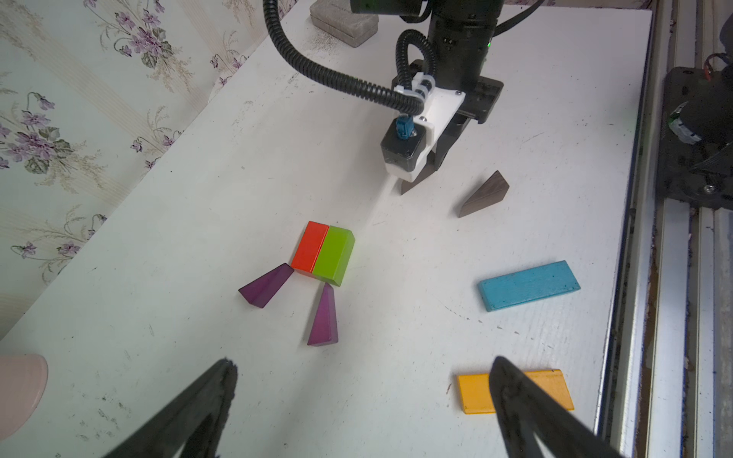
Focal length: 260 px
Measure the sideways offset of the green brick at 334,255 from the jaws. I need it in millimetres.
Left by 32 millimetres.

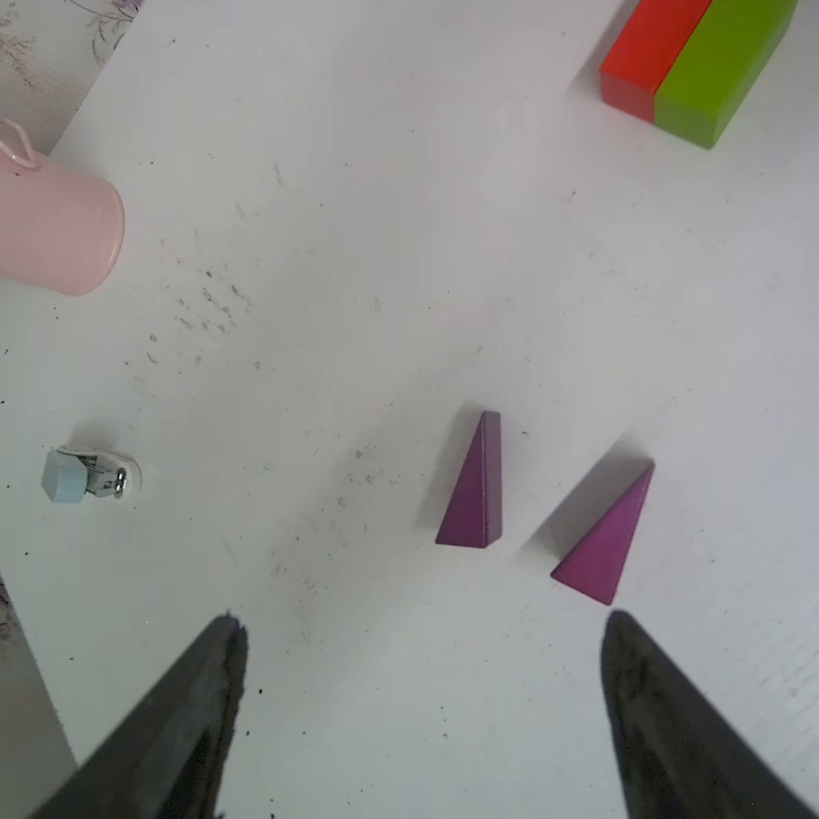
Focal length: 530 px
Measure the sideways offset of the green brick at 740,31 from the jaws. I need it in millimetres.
Right by 135 millimetres.

